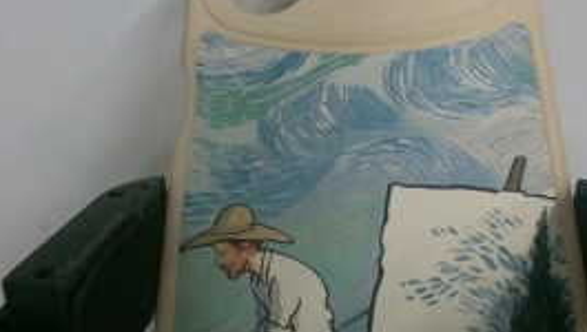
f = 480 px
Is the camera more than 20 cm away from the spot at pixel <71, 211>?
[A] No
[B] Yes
A
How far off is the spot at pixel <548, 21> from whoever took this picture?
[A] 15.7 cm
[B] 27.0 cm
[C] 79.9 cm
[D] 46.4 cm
A
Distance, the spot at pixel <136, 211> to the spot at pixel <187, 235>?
0.9 cm
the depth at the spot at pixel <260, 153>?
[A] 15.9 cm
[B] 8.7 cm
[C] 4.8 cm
B
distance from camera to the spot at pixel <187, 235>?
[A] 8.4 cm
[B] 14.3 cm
A
